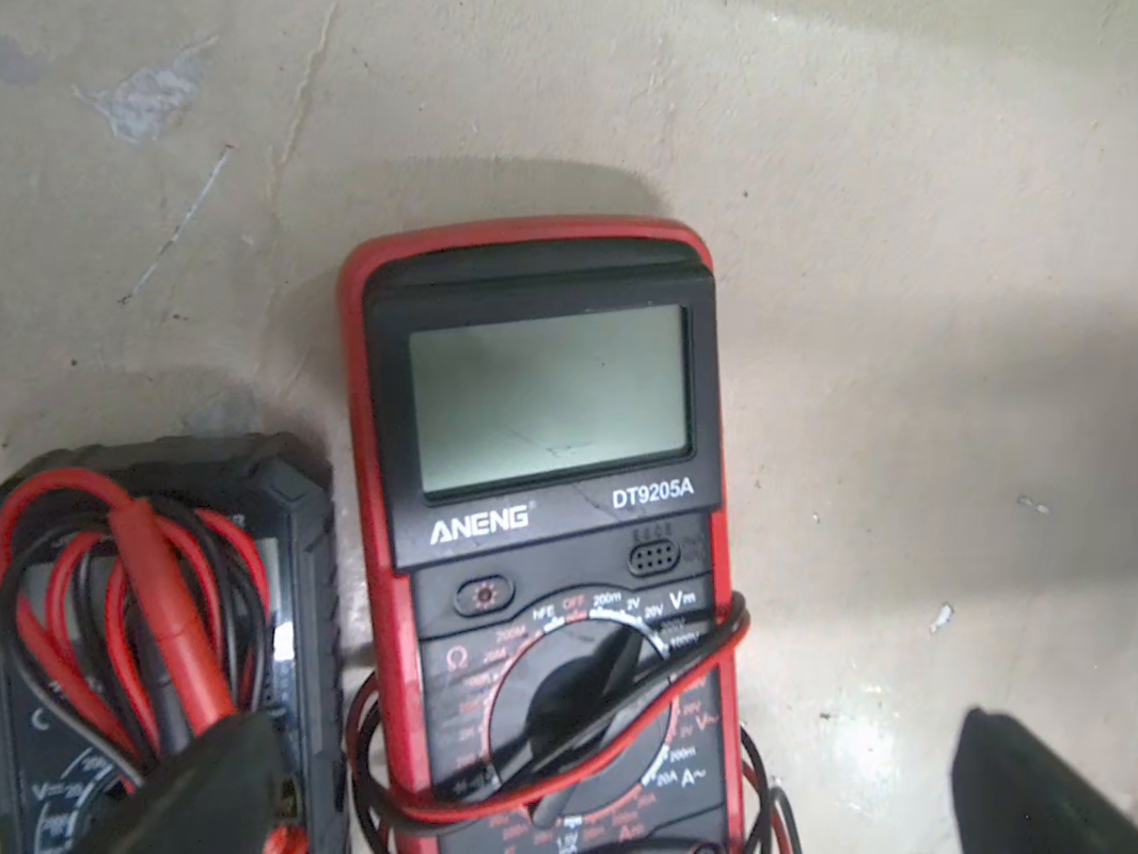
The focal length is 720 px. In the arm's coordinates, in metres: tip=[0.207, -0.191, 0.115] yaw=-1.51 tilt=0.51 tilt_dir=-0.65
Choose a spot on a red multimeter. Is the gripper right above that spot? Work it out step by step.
Red multimeter: at (548, 554)
Going straight down, the gripper lands at: (516, 562)
Gap right in the picture: about 0.007 m
Gap up in the picture: about 0.001 m
Picture right, in the arm's axes = (cos(yaw), sin(yaw)) = (cos(-1.51), sin(-1.51)) = (0.061, -0.998)
Picture up, in the arm's axes = (-sin(yaw), cos(yaw)) = (0.998, 0.061)
Move = gap right * picture right + gap up * picture up = 0.007 * (0.061, -0.998) + 0.001 * (0.998, 0.061) = (0.001, -0.007) m
Goal = tip + move = (0.207, -0.191) + (0.001, -0.007) = (0.208, -0.198) m
Distance to move = sqrt(0.001^2 + (-0.007)^2) = 0.007 m
Lined up (within 0.02 m)? 0.007 < 0.02, so yes
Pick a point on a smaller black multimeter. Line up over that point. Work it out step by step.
Smaller black multimeter: at (149, 667)
Going straight down, the gripper lands at: (516, 562)
Gap right in the picture: about -0.069 m
Gap up in the picture: about -0.009 m
Picture right, in the arm's axes = (cos(yaw), sin(yaw)) = (cos(-1.51), sin(-1.51)) = (0.061, -0.998)
Picture up, in the arm's axes = (-sin(yaw), cos(yaw)) = (0.998, 0.061)
Move = gap right * picture right + gap up * picture up = -0.069 * (0.061, -0.998) + (-0.009) * (0.998, 0.061) = (-0.013, 0.068) m
Goal = tip + move = (0.207, -0.191) + (-0.013, 0.068) = (0.194, -0.123) m
Distance to move = sqrt((-0.013)^2 + 0.068^2) = 0.069 m
Lined up before the move (within 0.02 m)? 0.069 >= 0.02, so no
